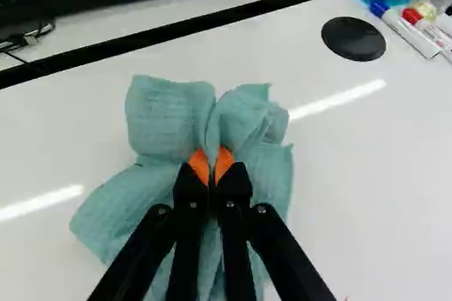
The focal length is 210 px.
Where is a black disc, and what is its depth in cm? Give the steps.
Position in the image: (354, 39)
Edges: (322, 32), (385, 46)
Span in pixels = sqrt((385 - 322)^2 + (46 - 32)^2) = 65 px
True span: about 8.9 cm
Distance = focal length * true span / span in pixels = 210 * 8.9 / 65 = 28.8 cm
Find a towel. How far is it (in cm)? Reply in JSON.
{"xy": [106, 216], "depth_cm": 16.6}
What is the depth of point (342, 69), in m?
0.27
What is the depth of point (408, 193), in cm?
20.2
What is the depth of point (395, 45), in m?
0.29
